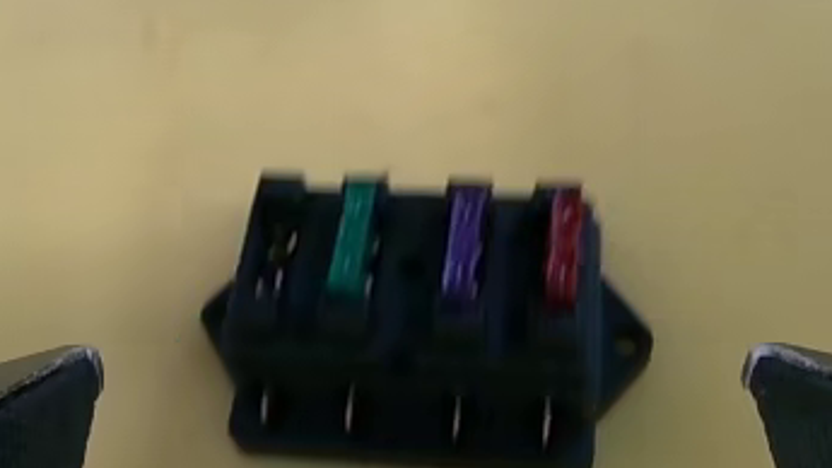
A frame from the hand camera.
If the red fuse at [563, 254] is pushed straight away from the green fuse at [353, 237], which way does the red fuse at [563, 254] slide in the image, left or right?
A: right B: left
A: right
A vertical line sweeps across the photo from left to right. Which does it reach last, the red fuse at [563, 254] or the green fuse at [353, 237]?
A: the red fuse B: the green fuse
A: the red fuse
